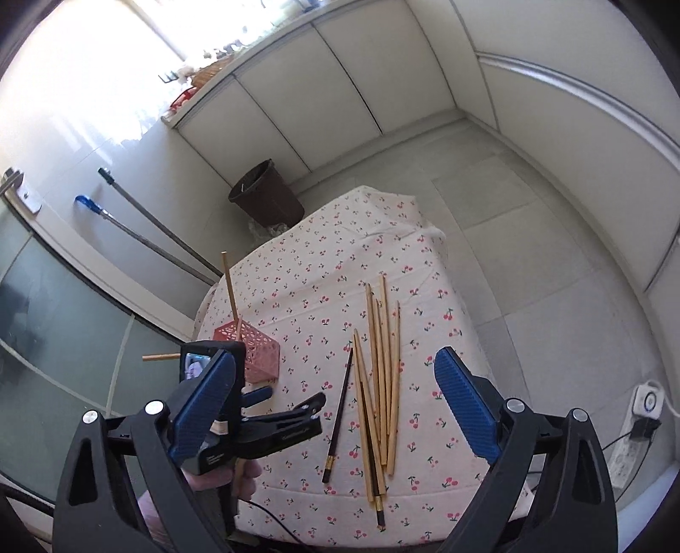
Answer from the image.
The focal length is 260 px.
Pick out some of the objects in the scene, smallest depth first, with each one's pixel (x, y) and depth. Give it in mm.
wooden chopstick: [372, 436], 277 mm
wooden chopstick: [364, 430], 287 mm
wooden chopstick: [381, 405], 295 mm
brown trash can: [262, 192], 1011 mm

